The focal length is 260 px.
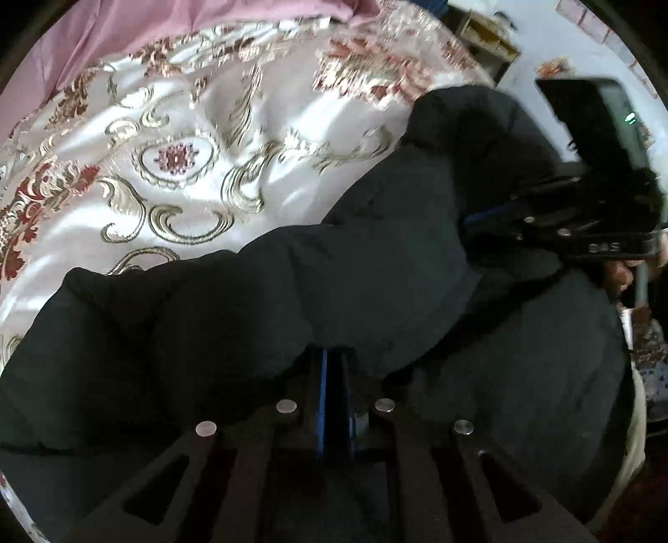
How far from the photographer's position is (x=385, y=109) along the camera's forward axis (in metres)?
0.20

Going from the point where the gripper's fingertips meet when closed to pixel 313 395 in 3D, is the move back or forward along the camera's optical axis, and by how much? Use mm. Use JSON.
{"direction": "back", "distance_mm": 51}

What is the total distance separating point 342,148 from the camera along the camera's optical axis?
0.679 ft

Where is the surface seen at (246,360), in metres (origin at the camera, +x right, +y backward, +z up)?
(-0.033, -0.097, -0.028)

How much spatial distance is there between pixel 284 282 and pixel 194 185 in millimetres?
151

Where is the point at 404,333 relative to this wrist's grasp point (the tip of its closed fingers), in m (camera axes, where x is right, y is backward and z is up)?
(0.037, 0.009, 0.014)

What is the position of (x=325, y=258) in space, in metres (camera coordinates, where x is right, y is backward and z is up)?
(-0.002, -0.116, 0.014)

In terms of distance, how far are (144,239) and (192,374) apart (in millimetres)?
116

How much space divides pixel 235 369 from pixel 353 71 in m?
0.29

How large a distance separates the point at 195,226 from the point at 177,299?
0.10 m

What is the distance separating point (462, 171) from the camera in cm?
16.4

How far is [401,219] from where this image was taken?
136 mm

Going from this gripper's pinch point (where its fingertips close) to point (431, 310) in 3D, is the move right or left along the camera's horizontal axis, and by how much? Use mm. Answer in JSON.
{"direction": "right", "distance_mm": 55}

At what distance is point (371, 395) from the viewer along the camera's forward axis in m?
0.08

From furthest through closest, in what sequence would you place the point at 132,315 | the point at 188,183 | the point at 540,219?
1. the point at 188,183
2. the point at 540,219
3. the point at 132,315

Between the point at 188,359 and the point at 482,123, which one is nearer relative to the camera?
the point at 188,359

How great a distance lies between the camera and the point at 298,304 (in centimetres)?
10.9

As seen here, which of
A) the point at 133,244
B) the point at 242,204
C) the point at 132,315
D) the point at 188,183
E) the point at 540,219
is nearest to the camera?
the point at 132,315

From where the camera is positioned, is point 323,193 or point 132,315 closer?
point 132,315

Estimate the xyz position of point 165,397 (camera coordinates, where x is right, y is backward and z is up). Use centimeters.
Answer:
(-6.8, -8.3, -4.4)

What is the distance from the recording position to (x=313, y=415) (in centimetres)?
7.2

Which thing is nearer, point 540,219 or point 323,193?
point 540,219

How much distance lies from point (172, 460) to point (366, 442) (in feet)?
0.18

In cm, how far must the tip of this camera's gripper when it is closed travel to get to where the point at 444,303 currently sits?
7.1

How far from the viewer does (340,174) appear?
0.675 ft

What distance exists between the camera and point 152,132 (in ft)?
0.54

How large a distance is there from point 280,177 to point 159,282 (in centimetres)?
15.0
